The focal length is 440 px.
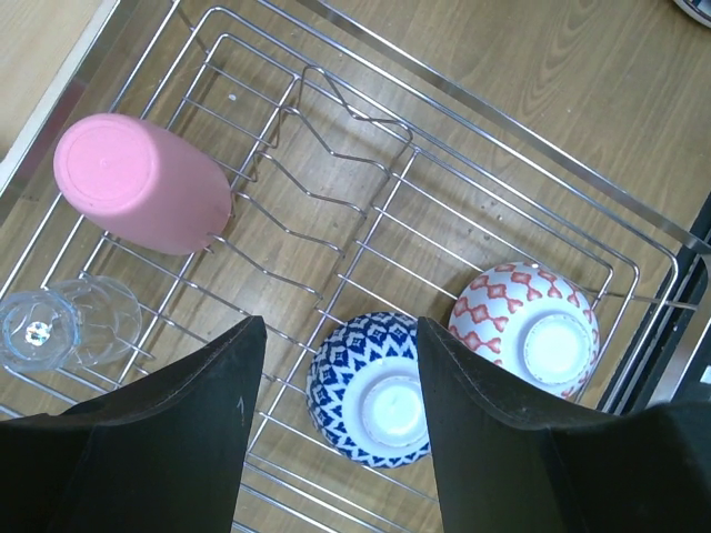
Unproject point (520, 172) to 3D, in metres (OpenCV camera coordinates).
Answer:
(0.141, -0.086, 0.376)

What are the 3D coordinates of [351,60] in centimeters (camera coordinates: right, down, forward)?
(-0.6, -17.6, 35.9)

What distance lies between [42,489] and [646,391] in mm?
464

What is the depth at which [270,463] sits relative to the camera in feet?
1.166

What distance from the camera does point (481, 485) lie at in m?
0.074

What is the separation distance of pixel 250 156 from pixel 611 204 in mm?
318

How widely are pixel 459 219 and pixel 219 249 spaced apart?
0.201m

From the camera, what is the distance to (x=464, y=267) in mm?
372

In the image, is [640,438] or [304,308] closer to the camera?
[640,438]

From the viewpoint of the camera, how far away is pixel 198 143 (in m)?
0.348

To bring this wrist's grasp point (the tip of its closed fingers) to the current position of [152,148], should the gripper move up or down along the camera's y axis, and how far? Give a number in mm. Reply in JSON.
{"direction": "up", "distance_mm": 81}

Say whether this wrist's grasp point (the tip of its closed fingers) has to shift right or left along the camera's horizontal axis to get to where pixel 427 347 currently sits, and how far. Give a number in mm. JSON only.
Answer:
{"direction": "right", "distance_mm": 26}

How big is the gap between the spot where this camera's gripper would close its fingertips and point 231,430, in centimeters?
5.1

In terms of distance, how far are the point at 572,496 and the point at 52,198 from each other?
0.397 metres

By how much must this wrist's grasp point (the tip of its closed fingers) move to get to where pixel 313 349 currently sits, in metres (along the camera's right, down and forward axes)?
(-0.030, 0.045, 0.210)

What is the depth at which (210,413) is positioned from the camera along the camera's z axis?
9.6cm

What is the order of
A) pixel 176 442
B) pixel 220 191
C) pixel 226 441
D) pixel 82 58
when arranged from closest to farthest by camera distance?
pixel 176 442
pixel 226 441
pixel 82 58
pixel 220 191

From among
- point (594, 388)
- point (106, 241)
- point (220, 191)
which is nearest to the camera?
point (220, 191)

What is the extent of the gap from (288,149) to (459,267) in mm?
174

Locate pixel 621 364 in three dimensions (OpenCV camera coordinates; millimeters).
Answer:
(238, 84, 390)

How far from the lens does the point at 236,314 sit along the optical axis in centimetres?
35.3

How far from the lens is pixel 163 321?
1.138ft

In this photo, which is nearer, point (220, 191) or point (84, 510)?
point (84, 510)

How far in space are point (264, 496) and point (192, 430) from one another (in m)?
0.313

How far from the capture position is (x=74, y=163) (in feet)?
0.699

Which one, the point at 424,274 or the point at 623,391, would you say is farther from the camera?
the point at 623,391

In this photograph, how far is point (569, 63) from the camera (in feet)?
1.247
